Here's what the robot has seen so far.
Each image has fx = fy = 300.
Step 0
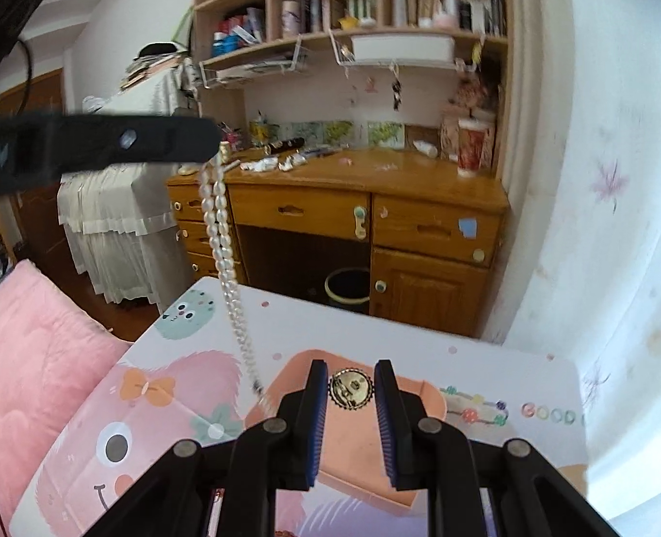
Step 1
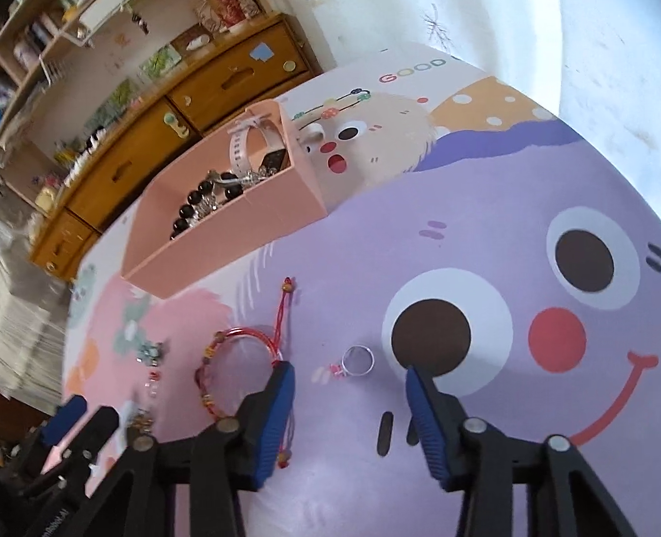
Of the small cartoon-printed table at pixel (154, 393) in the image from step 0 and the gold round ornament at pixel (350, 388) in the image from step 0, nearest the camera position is the gold round ornament.
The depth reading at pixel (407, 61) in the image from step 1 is 0.281 m.
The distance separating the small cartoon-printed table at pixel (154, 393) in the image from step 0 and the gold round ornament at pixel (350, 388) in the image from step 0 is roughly 0.339 m.
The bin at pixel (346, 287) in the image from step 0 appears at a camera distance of 1.233 m.
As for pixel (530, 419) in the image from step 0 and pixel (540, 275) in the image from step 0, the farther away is pixel (540, 275) in the image from step 0.
